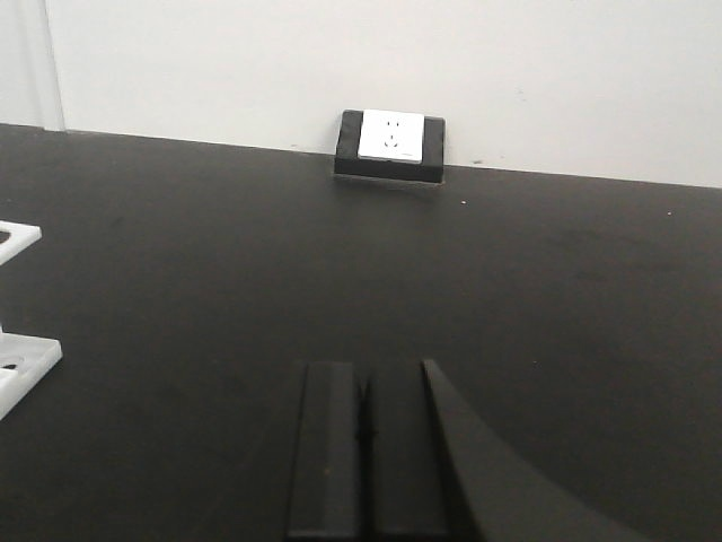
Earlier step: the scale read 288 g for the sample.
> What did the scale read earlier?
288 g
> Distance of the socket box seen at (389,141) from the lens?
Its depth is about 30.1in.
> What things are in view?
A black surface, a white-faced power socket in a black housing, a pale wall, part of a white object at the left edge, and dark gripper fingers.
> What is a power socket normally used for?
It is used to plug in electrical devices and supply them with power.
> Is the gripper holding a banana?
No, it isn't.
